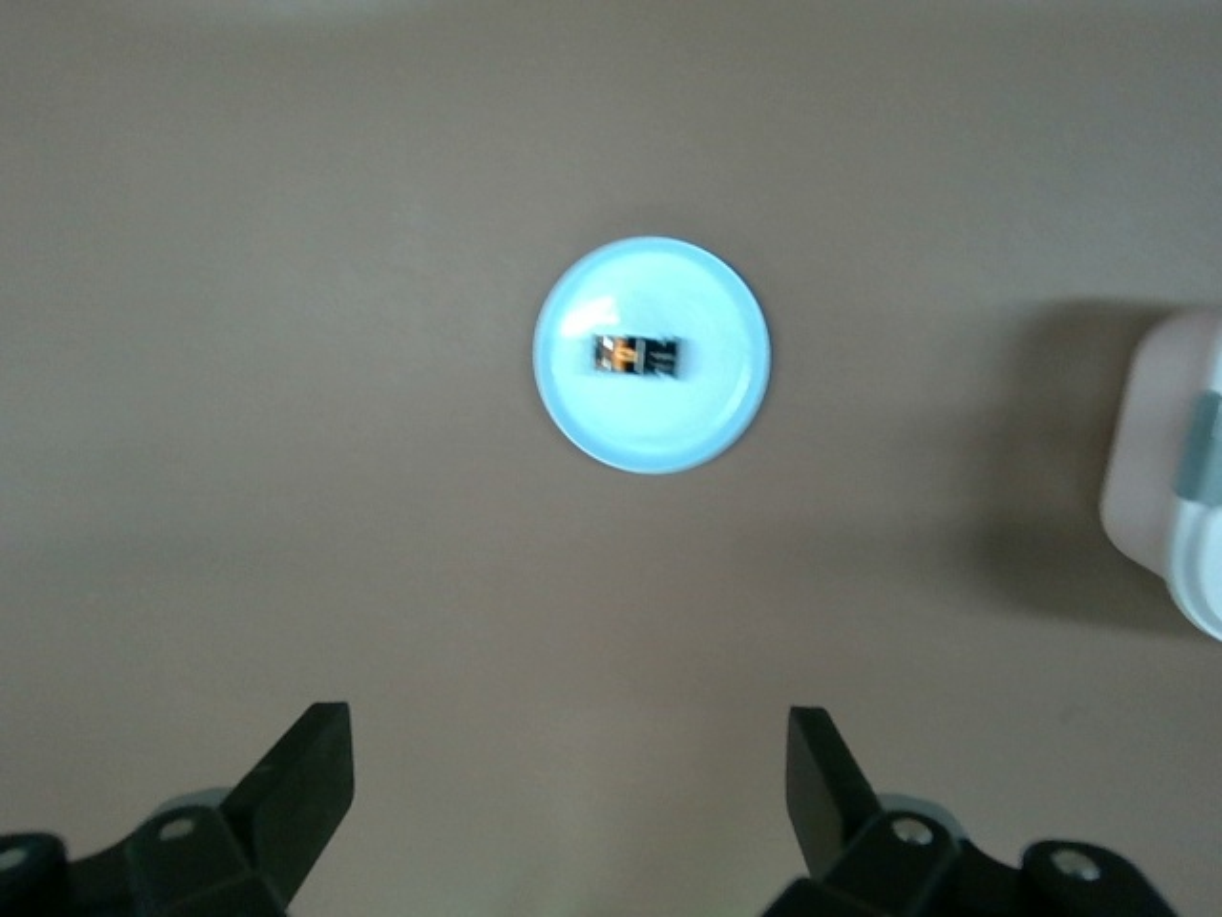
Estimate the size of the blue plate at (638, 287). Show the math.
Physical span ≈ 18.6 cm
Edges: (651, 237), (651, 472)
Apparent span = 472 - 237 = 235 px
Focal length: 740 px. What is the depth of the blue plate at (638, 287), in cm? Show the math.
Distance = focal length * physical span / apparent span = 740 * 18.6 / 235 = 58.6 cm
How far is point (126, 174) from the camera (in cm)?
63.0
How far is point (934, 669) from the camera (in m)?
0.621
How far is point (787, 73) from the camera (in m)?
0.563
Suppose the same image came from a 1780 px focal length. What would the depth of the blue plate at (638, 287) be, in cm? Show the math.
Distance = focal length * physical span / apparent span = 1780 * 18.6 / 235 = 140.9 cm
